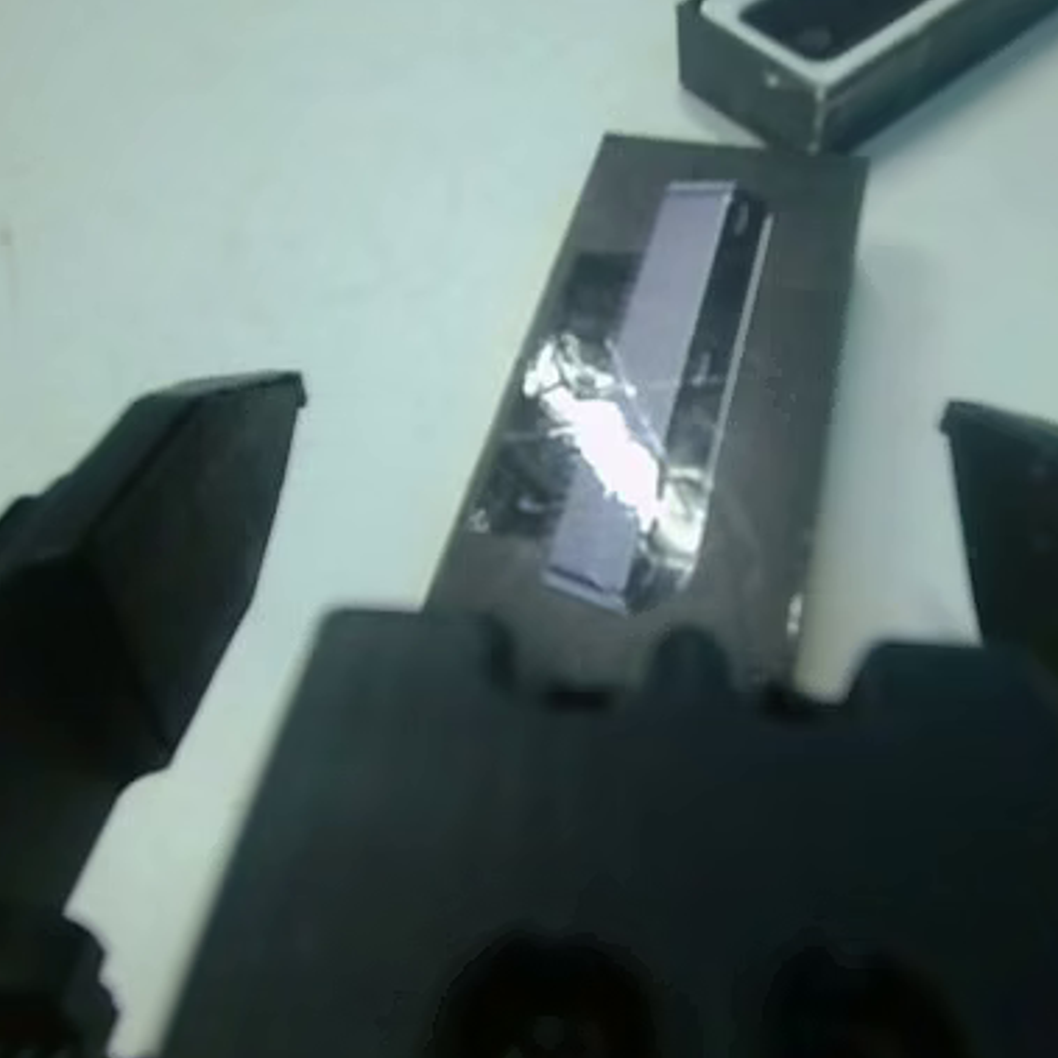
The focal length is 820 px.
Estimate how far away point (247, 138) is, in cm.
21.5
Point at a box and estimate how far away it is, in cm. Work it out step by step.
Position in the image: (643, 498)
Edges: (510, 392), (825, 440)
Size in pixels = √((825 - 510)² + (440 - 392)²) = 319 px
True size ≈ 5.1 cm
Distance = focal length · true size / size in pixels = 820 · 5.1 / 319 = 13.1 cm
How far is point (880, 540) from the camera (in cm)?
14.4
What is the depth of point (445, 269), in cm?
18.7
